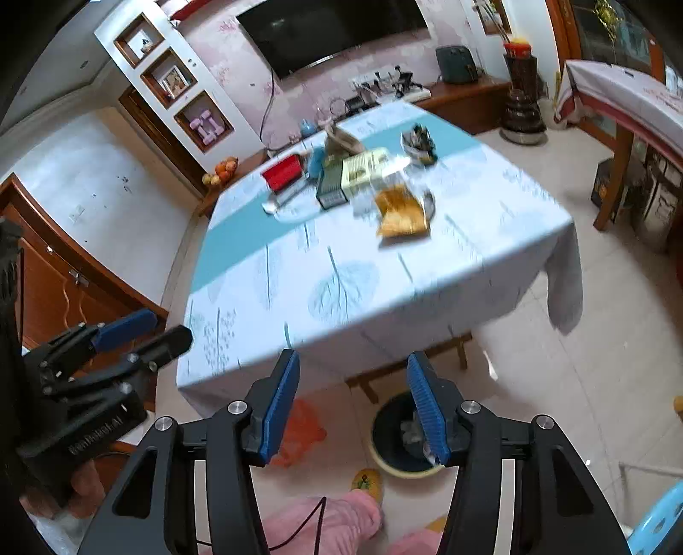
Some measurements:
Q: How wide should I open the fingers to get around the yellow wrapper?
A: 65 mm
